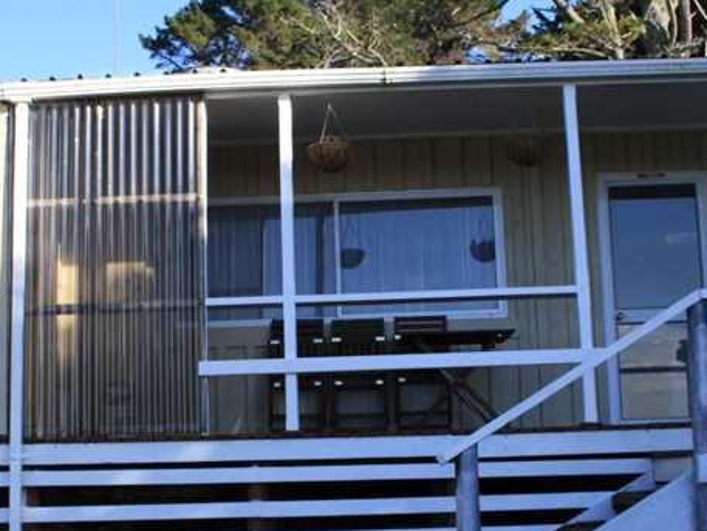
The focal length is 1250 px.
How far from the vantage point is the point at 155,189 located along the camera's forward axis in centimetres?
788

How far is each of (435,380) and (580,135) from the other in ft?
7.17

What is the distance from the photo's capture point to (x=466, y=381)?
28.9ft

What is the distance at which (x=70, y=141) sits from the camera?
7.97 meters

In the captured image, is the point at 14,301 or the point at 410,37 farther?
the point at 410,37

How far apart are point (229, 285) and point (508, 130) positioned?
242 cm

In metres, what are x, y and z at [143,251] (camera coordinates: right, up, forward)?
(-1.32, 0.09, 7.80)

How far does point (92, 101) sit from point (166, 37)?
58.6ft

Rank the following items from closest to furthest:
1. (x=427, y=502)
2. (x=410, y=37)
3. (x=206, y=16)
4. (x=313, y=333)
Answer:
(x=427, y=502) < (x=313, y=333) < (x=410, y=37) < (x=206, y=16)

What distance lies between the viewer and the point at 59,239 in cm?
787

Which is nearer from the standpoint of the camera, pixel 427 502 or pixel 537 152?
pixel 427 502

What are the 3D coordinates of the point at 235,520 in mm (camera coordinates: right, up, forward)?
(-773, -1677, 8193)

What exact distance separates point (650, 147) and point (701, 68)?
160 cm

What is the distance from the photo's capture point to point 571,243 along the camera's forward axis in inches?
372

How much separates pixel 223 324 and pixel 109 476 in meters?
2.06

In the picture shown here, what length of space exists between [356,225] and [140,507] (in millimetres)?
3107

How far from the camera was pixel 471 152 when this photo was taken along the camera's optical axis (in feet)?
31.4

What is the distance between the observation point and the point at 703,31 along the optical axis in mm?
19238

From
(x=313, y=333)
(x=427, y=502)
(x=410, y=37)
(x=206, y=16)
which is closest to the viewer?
(x=427, y=502)

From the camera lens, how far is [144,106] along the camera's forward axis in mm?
7975

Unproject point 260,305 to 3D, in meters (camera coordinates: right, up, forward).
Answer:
(-0.62, -0.27, 8.27)

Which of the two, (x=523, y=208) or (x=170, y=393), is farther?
(x=523, y=208)

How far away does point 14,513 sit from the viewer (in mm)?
7415
